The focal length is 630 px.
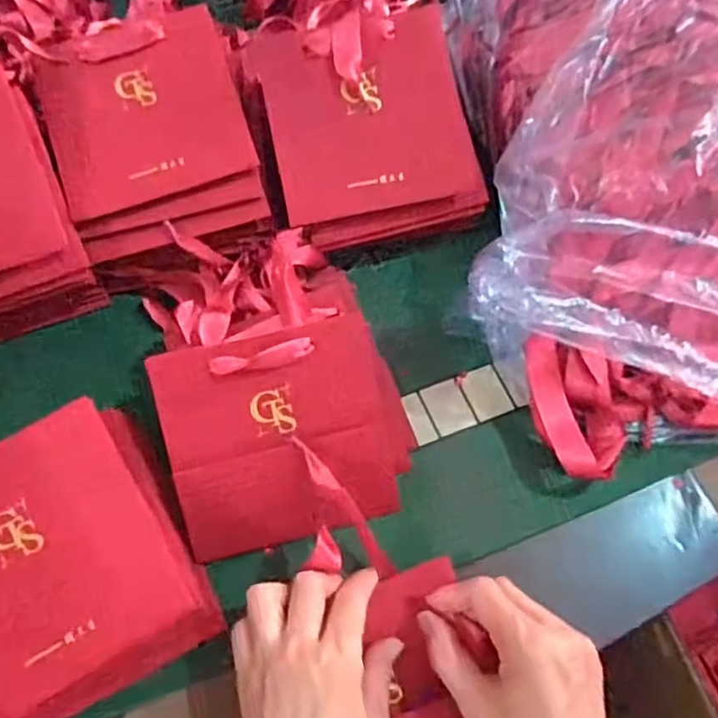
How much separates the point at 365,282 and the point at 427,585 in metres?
0.24

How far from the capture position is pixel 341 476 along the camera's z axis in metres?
0.41

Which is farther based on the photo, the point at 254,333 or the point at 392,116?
the point at 392,116

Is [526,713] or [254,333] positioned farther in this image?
[254,333]

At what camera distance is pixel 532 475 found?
0.46m

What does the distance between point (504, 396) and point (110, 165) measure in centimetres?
33.2

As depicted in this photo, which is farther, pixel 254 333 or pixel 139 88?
pixel 139 88

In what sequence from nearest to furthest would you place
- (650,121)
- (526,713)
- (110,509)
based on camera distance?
(526,713) < (110,509) < (650,121)

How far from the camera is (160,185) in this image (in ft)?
1.48

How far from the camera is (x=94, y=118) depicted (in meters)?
0.45

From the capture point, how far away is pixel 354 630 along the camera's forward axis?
1.132ft

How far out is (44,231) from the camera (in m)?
0.43

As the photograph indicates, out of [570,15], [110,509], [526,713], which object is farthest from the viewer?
[570,15]

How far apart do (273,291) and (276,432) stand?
0.09 m

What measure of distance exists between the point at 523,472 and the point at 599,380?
84 millimetres

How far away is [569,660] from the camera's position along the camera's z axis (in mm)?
333

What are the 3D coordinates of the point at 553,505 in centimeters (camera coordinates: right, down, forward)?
(13.5, 10.2, 45.0)

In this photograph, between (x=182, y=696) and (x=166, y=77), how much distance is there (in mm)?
423

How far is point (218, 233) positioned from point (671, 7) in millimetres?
352

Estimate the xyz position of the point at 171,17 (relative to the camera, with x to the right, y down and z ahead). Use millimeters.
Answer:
(-141, -257, 464)

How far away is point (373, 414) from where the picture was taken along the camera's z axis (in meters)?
0.42

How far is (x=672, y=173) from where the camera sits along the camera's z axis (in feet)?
1.34

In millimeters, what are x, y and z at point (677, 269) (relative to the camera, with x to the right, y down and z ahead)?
(204, -58, 415)
